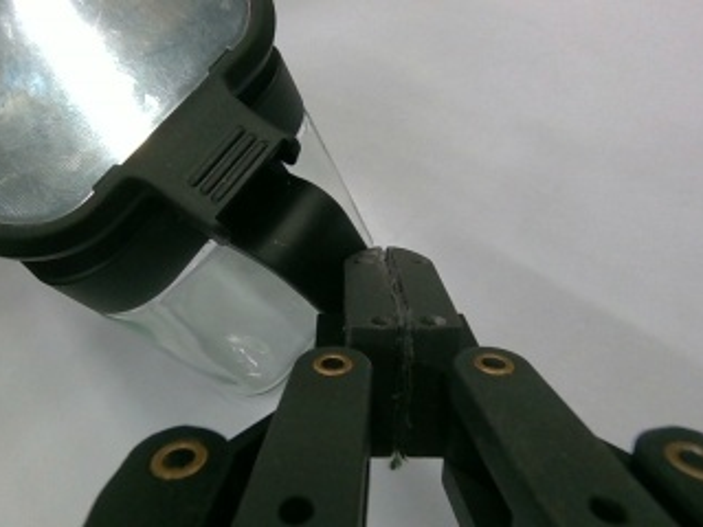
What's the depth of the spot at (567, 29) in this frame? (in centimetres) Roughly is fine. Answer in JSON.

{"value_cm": 20}

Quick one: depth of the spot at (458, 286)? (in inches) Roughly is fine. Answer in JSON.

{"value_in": 6}

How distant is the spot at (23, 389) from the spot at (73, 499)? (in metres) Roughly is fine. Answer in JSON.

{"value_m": 0.06}

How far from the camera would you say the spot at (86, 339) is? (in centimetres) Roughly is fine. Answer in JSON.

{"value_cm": 20}

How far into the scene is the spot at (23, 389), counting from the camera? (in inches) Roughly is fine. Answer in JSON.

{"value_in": 8}

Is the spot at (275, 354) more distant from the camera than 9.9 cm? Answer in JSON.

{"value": true}

